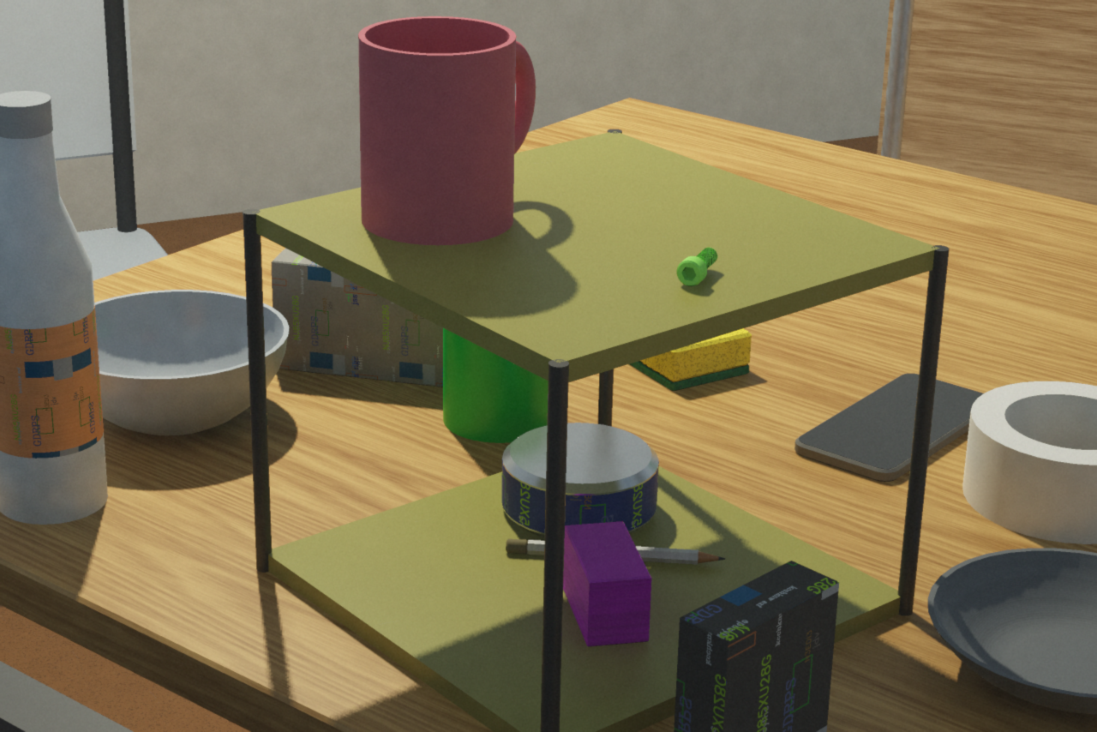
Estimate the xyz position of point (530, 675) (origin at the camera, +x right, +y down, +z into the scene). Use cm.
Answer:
(-0.9, 14.6, 99.4)

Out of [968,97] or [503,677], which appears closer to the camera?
[503,677]

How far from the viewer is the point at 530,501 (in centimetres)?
111.4

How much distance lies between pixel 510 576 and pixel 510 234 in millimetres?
188

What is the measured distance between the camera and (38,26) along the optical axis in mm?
2869

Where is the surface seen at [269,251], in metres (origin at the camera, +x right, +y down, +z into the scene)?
(-0.206, -0.085, 1.552)

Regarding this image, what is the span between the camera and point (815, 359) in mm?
1383

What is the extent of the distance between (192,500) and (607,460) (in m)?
0.237

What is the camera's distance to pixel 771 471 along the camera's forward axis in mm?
1226

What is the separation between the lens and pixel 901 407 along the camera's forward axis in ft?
4.245

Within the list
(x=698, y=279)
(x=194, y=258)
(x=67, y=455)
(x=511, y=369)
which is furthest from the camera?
(x=194, y=258)

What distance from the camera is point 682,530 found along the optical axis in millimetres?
1133

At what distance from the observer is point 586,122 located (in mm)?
1878

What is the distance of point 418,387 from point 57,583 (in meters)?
0.313

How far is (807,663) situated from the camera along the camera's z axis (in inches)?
36.49

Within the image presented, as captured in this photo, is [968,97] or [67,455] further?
[968,97]

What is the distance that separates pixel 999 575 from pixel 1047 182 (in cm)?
196.6
